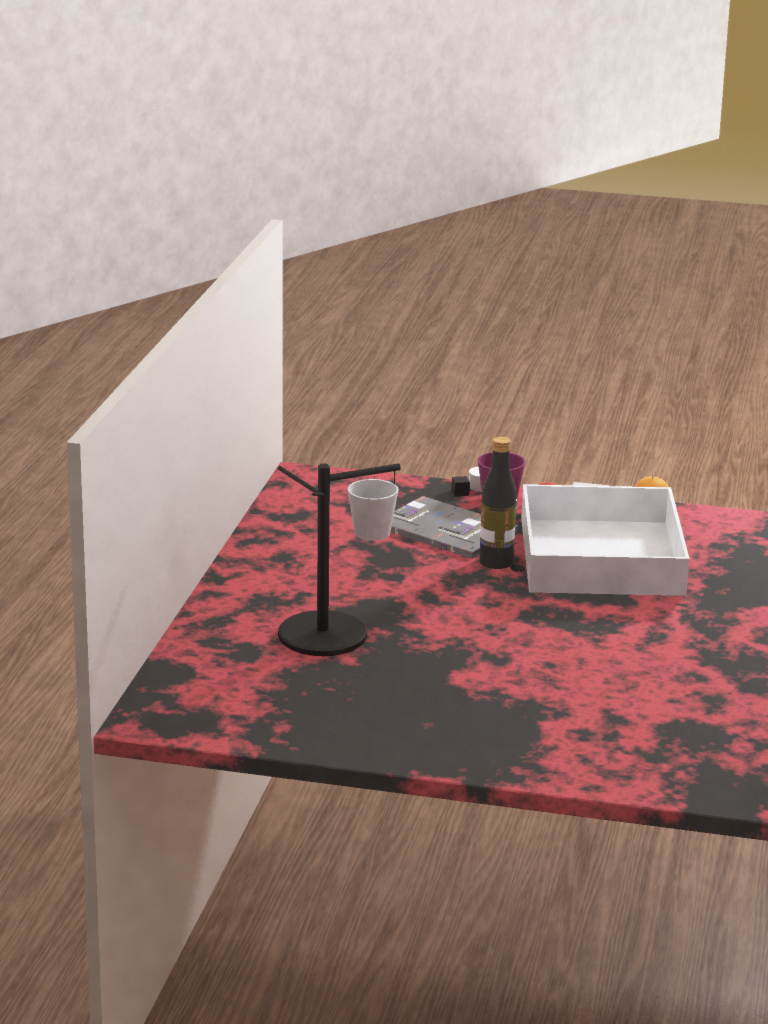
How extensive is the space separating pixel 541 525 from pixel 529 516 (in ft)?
0.44

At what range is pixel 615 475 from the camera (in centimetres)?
612.1

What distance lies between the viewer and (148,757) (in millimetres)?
3456

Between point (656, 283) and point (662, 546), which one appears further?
point (656, 283)

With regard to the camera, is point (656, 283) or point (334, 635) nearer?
point (334, 635)

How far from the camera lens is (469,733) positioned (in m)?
3.50

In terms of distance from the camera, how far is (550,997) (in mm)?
3996

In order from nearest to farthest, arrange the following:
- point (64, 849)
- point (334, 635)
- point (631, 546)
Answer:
1. point (334, 635)
2. point (631, 546)
3. point (64, 849)

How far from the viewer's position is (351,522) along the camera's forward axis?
165.29 inches

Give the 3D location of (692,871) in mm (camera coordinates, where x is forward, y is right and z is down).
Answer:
(4369, 584, 681)

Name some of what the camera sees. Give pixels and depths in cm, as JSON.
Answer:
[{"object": "bin", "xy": [603, 540], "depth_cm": 413.9}, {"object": "book", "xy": [440, 526], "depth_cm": 415.9}]

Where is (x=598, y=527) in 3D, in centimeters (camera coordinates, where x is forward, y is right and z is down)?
(419.1, 39.0, 2.8)

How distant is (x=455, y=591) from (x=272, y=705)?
0.51 m

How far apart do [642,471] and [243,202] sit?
2.03 metres

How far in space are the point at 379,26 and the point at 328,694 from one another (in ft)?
15.05

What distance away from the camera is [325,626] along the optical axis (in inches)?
148.15

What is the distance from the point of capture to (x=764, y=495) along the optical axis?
6.02 meters

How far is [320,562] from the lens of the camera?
12.191ft
